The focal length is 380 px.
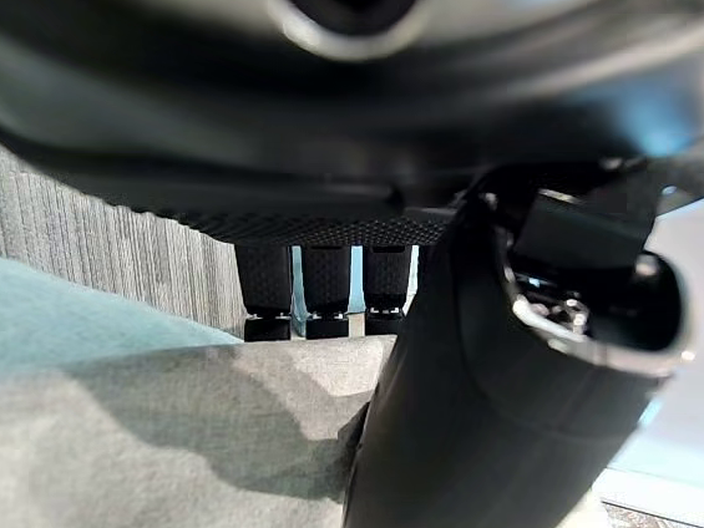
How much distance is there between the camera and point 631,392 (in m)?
0.056

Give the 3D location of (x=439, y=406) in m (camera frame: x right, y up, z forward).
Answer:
(0.017, -0.028, 0.071)

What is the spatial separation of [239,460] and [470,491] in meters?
0.064

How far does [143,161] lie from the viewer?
0.064 metres

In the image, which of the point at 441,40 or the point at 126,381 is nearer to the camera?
the point at 441,40

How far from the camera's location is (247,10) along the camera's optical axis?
0.160 feet

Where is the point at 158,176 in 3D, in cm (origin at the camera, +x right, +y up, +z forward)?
(-3.3, 1.5, 6.7)

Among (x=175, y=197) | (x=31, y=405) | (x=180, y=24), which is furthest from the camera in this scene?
(x=31, y=405)

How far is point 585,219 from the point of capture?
6.1cm

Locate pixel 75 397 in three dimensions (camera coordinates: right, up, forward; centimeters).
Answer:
(-7.2, -3.5, 9.9)

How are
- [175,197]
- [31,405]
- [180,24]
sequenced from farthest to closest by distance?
[31,405]
[175,197]
[180,24]

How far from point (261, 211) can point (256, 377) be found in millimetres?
57

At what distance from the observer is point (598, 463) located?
0.064 meters

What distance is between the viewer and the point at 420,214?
0.076 metres

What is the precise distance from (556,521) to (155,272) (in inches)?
35.17

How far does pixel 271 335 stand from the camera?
0.125 metres

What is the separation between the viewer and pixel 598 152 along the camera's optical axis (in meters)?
0.061

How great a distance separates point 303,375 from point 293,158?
0.248 feet

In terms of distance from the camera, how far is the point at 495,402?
6.3 cm

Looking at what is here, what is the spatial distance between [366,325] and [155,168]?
93 mm

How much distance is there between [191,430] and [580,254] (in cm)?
10.4

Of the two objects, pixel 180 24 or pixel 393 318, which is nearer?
pixel 180 24

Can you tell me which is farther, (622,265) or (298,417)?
(298,417)
